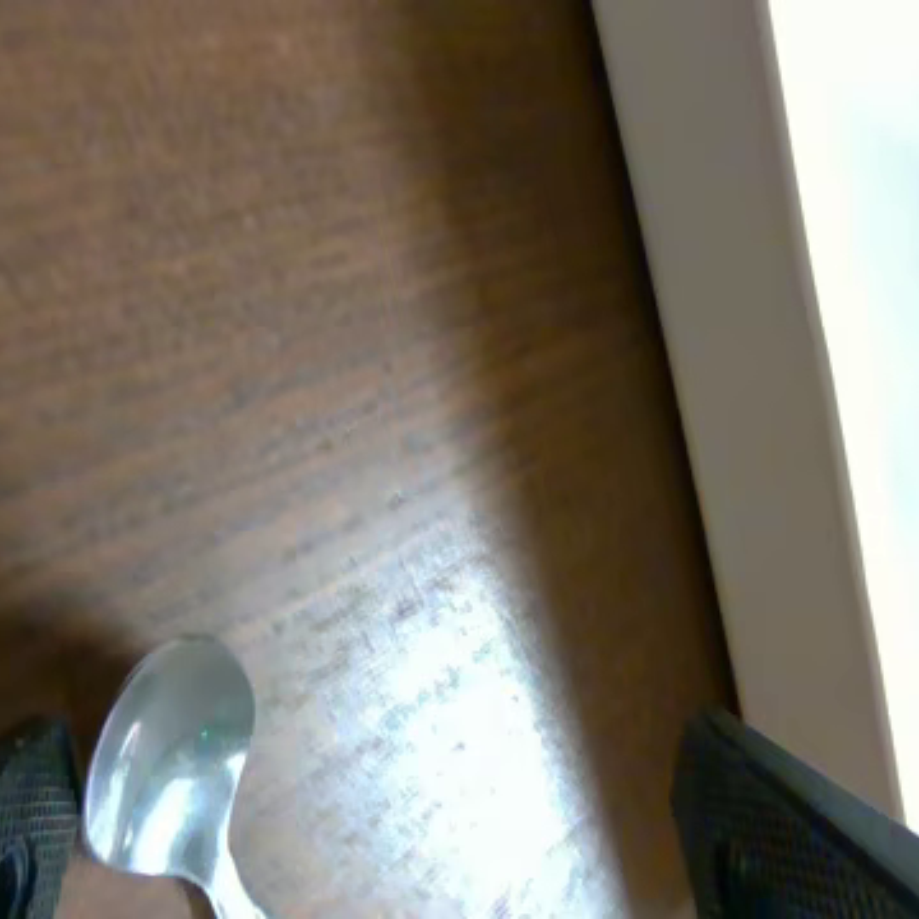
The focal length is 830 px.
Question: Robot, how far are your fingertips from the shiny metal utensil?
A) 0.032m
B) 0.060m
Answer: A

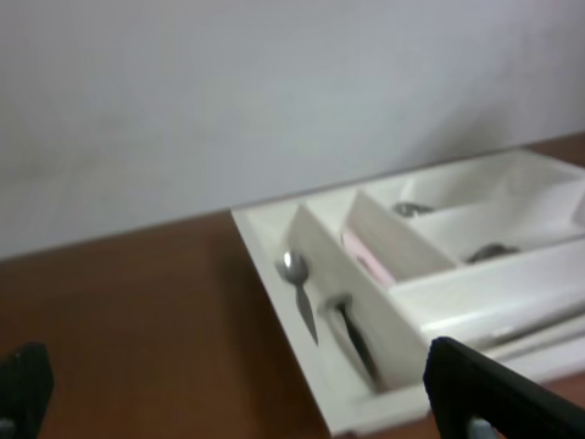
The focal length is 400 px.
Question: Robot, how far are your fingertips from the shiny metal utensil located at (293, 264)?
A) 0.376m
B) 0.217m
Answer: A

